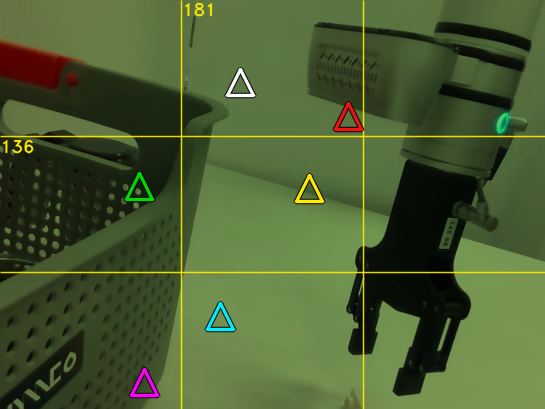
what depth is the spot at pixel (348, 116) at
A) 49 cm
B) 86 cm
B)
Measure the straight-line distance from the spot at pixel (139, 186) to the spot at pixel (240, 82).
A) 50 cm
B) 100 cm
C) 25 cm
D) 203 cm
A)
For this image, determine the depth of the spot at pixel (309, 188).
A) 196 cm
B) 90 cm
B)
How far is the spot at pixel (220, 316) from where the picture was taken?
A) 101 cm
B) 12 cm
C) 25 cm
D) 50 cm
D)
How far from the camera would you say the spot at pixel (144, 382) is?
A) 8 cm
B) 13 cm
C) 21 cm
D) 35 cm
D)
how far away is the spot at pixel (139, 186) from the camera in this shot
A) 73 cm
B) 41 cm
B)
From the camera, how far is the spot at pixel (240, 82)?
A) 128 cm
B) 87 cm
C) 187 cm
B)
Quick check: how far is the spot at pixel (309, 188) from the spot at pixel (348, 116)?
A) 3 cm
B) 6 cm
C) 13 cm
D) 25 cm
C)
